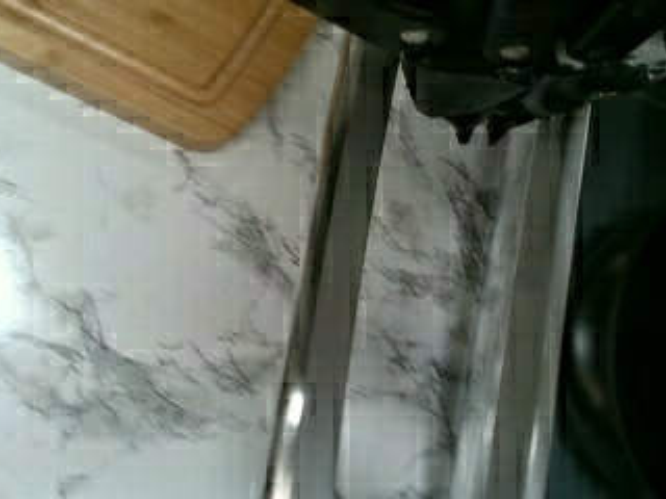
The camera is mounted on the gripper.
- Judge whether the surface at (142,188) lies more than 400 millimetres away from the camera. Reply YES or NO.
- NO.
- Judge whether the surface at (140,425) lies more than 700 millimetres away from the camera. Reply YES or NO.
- NO.
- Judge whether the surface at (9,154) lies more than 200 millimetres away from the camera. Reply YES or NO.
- YES.
